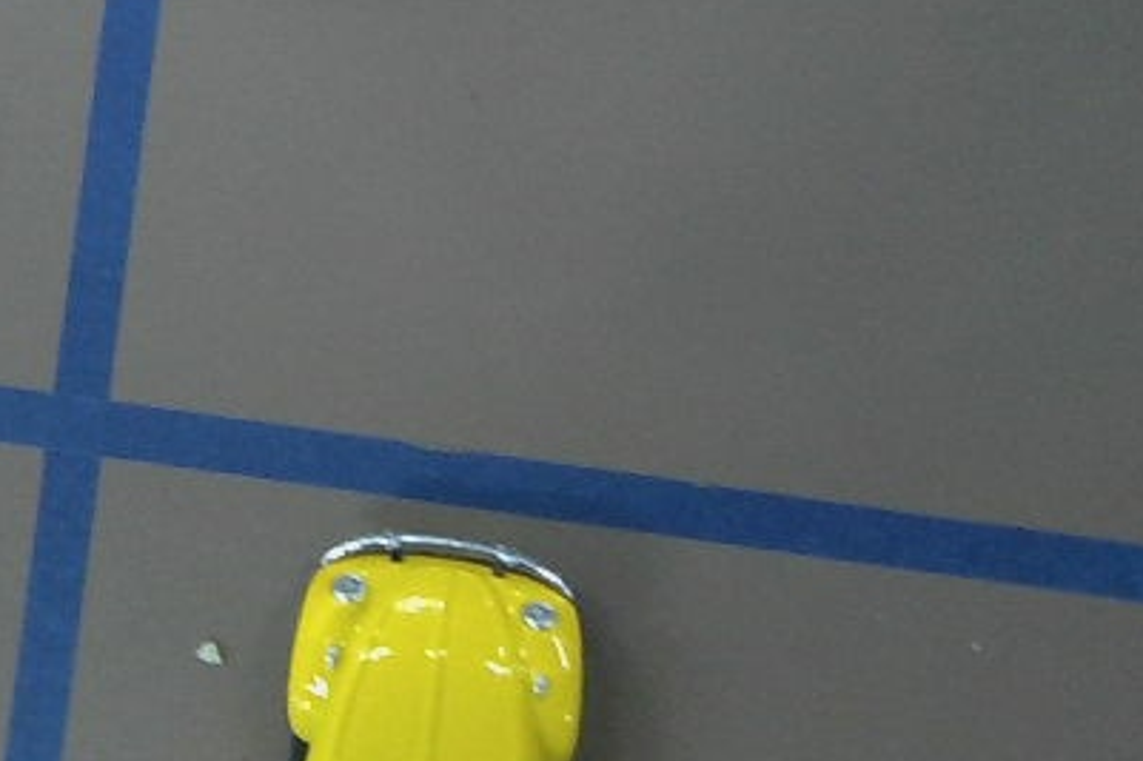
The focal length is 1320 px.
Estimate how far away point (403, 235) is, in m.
0.239
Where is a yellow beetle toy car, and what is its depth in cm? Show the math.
Position in the image: (434, 691)
Endpoints: (292, 723), (576, 740)
Span in pixels = √((576 - 292)² + (740 - 723)²) = 285 px
True span ≈ 4.6 cm
Distance = focal length × true span / span in pixels = 1320 × 4.6 / 285 = 21.3 cm
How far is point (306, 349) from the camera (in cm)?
23.8
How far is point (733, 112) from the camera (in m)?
0.239
